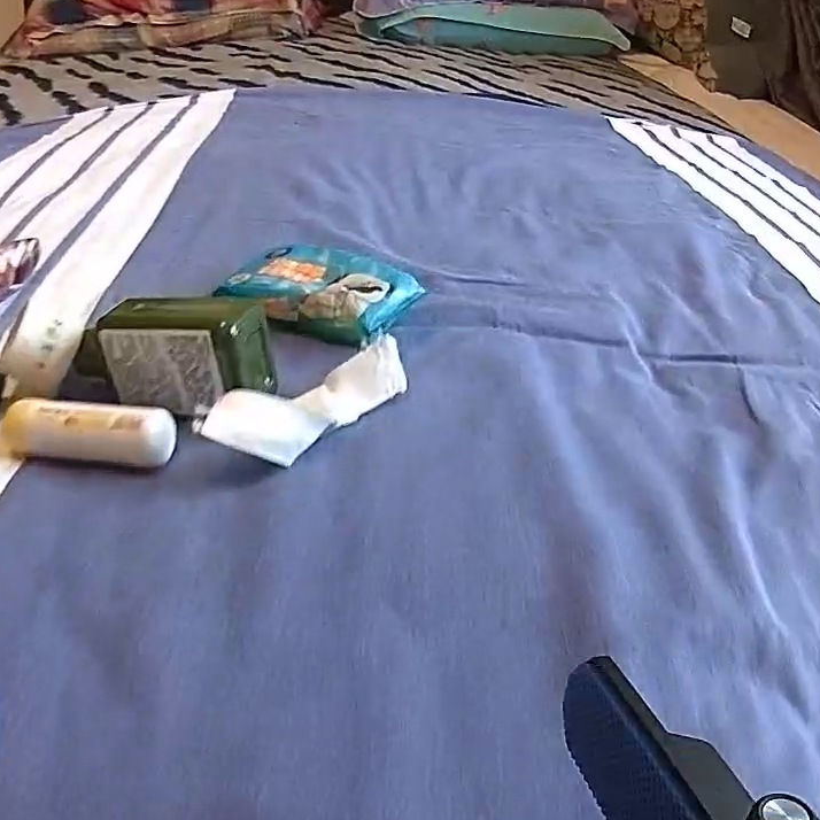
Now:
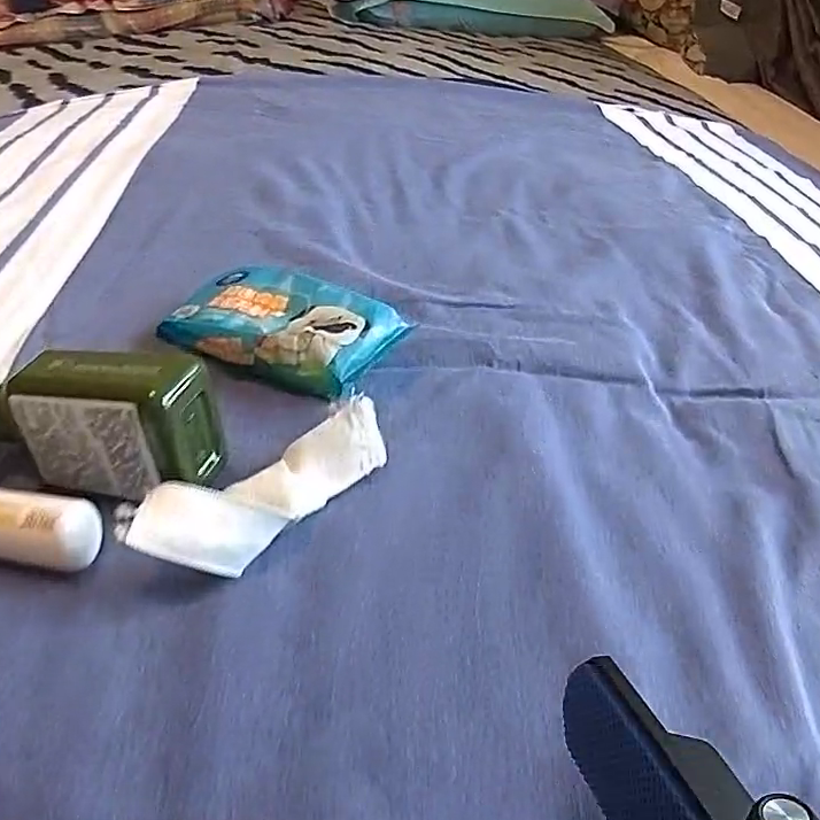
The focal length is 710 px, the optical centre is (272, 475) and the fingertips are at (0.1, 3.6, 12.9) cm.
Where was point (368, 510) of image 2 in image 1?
[391, 426]
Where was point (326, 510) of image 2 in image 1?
[358, 424]
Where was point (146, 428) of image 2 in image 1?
[217, 352]
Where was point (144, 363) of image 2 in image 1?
[214, 303]
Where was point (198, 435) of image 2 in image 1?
[256, 361]
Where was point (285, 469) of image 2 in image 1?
[325, 390]
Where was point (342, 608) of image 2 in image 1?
[369, 500]
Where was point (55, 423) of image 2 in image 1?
[138, 352]
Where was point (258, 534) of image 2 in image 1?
[307, 432]
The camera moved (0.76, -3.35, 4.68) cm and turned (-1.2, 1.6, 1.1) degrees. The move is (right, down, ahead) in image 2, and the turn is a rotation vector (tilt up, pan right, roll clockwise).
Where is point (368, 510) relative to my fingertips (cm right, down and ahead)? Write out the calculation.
Same point in image 1: (391, 426)
Lens distortion: small
With the camera's turn undone = (391, 426) rotated by (1.2, -1.6, -1.1) degrees = (370, 409)
Parallax in y = 409 - 510 = -101 px
Pixels from centre = 409 - 475 = -66 px
Depth = (focal length * move down - pixels from centre * move ahead) / parallax = (710 * (-3.35) - (-66) * 4.68) / (-101) = (-2378.5 - (-308.88)) / (-101) = -2069.62 / (-101) = 20.5 cm
Right of the camera = (x - centre x) * depth / focal length = (368 - 272) * 20.5 / 710 = 2.8 cm
Down from the camera = (y - centre y) * depth / focal length = (510 - 475) * 20.5 / 710 = 1.0 cm
Offset = (right, down, depth) - fingertips = (2.8, 1.0, 20.5) - (0.1, 3.6, 12.9) = (2.7, -2.6, 7.6) cm
Would closing now pinch that exact spot? no
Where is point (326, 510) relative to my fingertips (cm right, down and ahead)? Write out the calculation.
Same point in image 1: (358, 424)
Lens distortion: small
With the camera's turn undone = (358, 424) rotated by (1.2, -1.6, -1.1) degrees = (337, 408)
Parallax in y = 408 - 510 = -102 px
Pixels from centre = 408 - 475 = -67 px
Depth = (focal length * move down - pixels from centre * move ahead) / parallax = (710 * (-3.35) - (-67) * 4.68) / (-102) = (-2378.5 - (-313.56)) / (-102) = -2064.94 / (-102) = 20.2 cm
Right of the camera = (x - centre x) * depth / focal length = (326 - 272) * 20.2 / 710 = 1.5 cm
Down from the camera = (y - centre y) * depth / focal length = (510 - 475) * 20.2 / 710 = 1.0 cm
Offset = (right, down, depth) - fingertips = (1.5, 1.0, 20.2) - (0.1, 3.6, 12.9) = (1.4, -2.6, 7.3) cm
Would closing now pinch that exact spot? no
